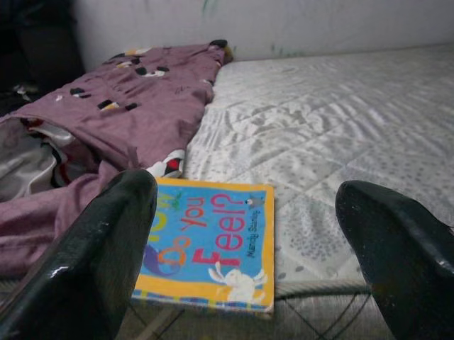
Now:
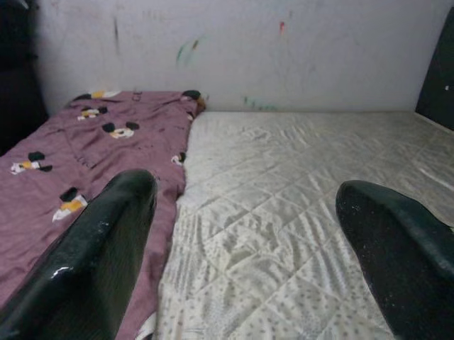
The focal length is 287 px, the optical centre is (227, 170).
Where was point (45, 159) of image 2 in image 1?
[85, 92]
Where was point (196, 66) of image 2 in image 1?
[221, 16]
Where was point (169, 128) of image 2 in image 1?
[198, 69]
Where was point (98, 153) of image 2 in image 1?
[132, 84]
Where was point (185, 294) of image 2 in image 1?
[213, 148]
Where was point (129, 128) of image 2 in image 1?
[160, 70]
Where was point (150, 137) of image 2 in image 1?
[180, 74]
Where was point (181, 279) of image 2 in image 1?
[210, 141]
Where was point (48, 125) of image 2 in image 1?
[87, 75]
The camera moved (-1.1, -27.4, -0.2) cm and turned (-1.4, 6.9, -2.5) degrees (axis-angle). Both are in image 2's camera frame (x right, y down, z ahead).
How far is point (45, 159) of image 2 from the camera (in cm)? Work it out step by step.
Match in image 1: (85, 92)
Lens distortion: small
Without the rotation = (85, 92) rotated by (1.4, -6.9, 2.5) degrees = (42, 71)
Parallax in y = 71 - 159 = -88 px
Pixels from centre = 71 - 170 = -99 px
Depth = (focal length × move down - pixels from centre × move ahead) / parallax = (287 × (-27.4) - (-99) × (-0.2)) / (-88) = (-7863.8 - 19.8) / (-88) = -7883.6 / (-88) = 89.6 cm
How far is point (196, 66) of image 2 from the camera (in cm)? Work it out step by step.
Match in image 1: (221, 16)
Lens distortion: small
Without the rotation = (221, 16) rotated by (1.4, -6.9, 2.5) degrees = (193, 5)
Parallax in y = 5 - 66 = -61 px
Pixels from centre = 5 - 170 = -165 px
Depth = (focal length × move down - pixels from centre × move ahead) / parallax = (287 × (-27.4) - (-165) × (-0.2)) / (-61) = (-7863.8 - 33) / (-61) = -7896.8 / (-61) = 129.5 cm
